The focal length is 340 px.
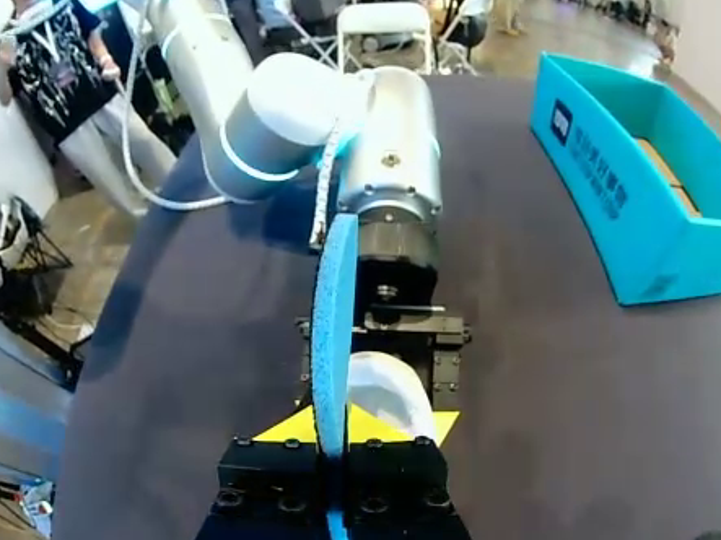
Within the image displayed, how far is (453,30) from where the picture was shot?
171.3 cm

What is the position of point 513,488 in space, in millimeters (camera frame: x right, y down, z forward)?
(130, 178, 221)

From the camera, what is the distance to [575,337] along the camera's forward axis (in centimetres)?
29.2

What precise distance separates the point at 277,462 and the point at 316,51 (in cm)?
282.7

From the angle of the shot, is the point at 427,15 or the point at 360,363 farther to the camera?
the point at 427,15

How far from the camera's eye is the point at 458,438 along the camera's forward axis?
255 millimetres

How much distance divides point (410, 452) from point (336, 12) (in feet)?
8.544

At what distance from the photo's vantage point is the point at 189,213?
0.456 m

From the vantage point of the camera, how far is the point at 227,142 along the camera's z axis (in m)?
0.306

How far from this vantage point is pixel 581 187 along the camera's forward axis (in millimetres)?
374

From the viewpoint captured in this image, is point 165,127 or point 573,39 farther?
point 573,39

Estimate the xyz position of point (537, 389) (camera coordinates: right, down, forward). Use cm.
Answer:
(16.3, 10.7, 26.9)

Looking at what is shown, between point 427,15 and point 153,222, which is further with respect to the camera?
point 427,15

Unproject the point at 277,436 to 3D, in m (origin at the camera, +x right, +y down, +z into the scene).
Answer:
(-0.023, 0.048, 0.087)

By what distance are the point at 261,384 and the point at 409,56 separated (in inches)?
124.75

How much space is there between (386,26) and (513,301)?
1.506 meters

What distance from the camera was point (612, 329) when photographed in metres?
0.290

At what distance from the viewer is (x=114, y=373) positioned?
1.020 ft

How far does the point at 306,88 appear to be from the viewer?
269 millimetres

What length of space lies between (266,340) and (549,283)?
0.996 ft

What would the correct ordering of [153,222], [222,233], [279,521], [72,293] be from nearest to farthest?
[279,521] → [222,233] → [153,222] → [72,293]

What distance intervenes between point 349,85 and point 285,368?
27.8 cm

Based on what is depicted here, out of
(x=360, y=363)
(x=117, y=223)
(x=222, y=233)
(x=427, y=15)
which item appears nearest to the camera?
(x=360, y=363)
